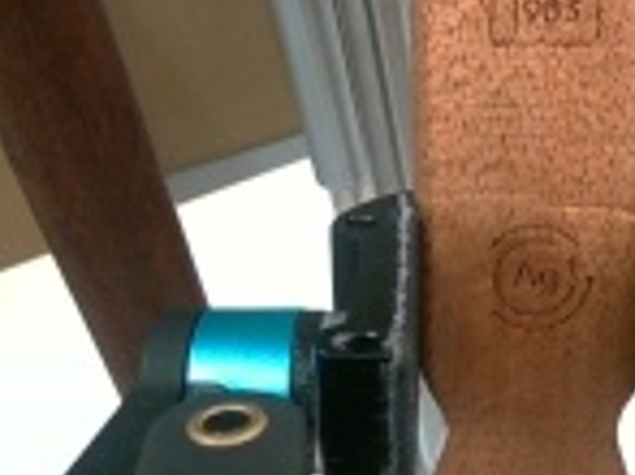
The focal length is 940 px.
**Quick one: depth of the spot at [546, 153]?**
9.1 centimeters.

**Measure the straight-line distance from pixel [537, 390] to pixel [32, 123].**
6.6 centimeters.

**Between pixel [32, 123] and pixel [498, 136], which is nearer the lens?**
Pixel [498, 136].

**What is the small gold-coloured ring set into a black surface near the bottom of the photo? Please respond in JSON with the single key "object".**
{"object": "eyelet"}

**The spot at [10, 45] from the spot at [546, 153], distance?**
6.1 centimeters.

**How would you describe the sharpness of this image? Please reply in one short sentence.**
The image is soft and somewhat blurry.

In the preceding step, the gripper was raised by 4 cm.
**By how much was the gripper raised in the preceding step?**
4 cm

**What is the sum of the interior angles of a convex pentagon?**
540 degrees

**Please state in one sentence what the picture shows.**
The picture shows a close-up of a brown piece with engraved markings on the right, black parts with a shiny teal band near the bottom, grey metallic strips behind them, and a dark brown bar slanting down the left side.

